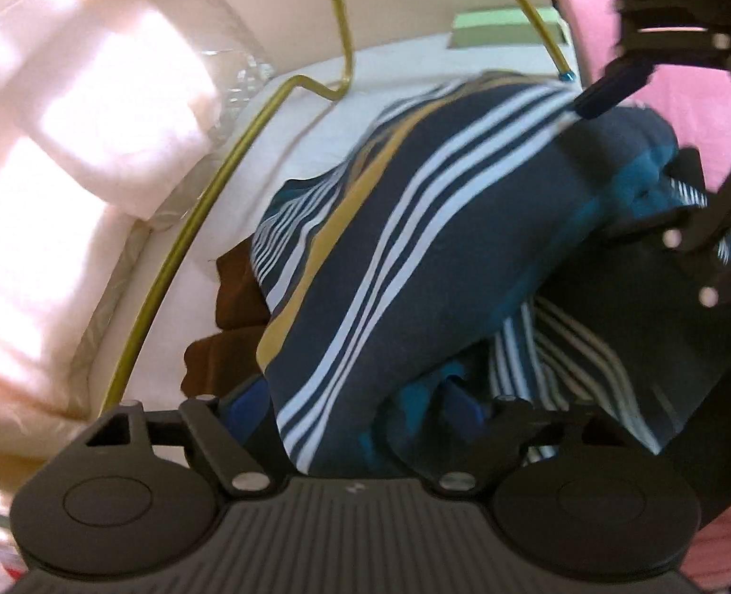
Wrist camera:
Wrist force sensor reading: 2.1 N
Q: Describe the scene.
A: A black gripper is in front of a pile of dark striped fabric with white and mustard stripes. Shiny, pale plastic-like packaging lies on the left, and a bent gold-coloured metal rod runs past the cloth. Some brown material shows beside the fabric, with a light surface behind and pink areas at the right edge.
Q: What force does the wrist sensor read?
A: The wrist force sensor reads 2.1 N.
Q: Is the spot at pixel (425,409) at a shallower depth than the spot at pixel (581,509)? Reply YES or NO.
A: NO
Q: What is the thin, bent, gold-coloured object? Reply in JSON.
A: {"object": "metal rod"}
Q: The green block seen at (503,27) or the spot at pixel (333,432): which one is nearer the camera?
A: the spot at pixel (333,432)
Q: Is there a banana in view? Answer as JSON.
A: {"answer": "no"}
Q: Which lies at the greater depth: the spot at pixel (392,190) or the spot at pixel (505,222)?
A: the spot at pixel (392,190)
